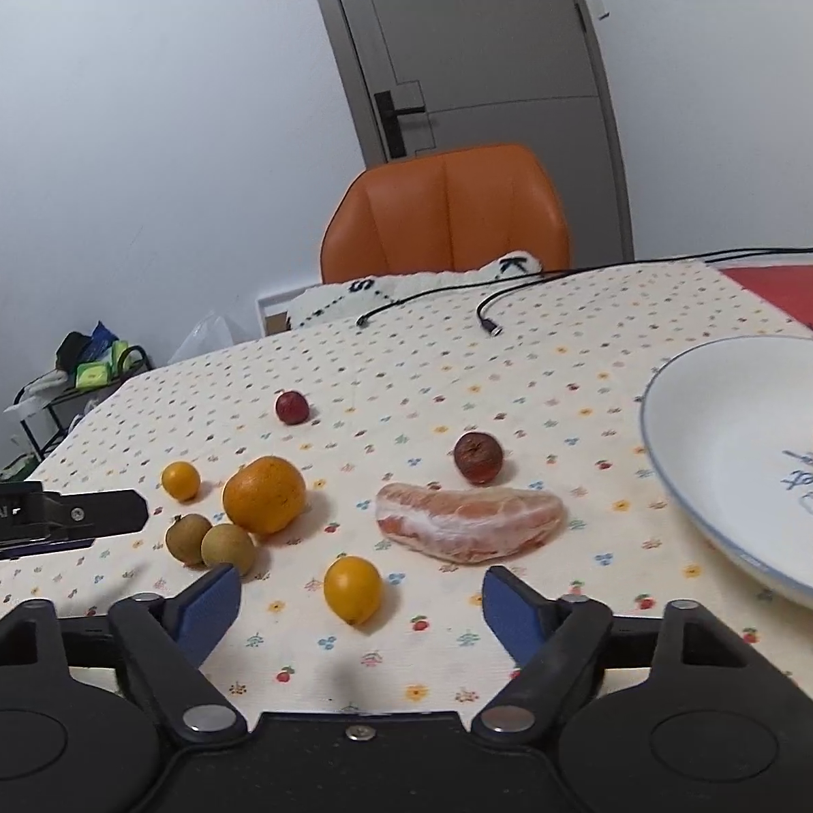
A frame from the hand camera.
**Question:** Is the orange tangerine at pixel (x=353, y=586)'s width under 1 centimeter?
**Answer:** no

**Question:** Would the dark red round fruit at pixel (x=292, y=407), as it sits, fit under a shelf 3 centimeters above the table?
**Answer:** yes

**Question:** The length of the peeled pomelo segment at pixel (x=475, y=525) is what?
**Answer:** About 8.2 centimeters, I think.

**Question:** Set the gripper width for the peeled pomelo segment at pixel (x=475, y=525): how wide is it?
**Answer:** Approximately 3.3 centimeters.

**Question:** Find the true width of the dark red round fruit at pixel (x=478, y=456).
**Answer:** 2.4 centimeters wide.

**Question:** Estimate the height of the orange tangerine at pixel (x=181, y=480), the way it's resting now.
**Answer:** Its top is 2.1 centimeters up.

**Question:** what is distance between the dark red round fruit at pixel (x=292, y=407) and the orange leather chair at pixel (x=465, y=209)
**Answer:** Estimated: 69.1 centimeters.

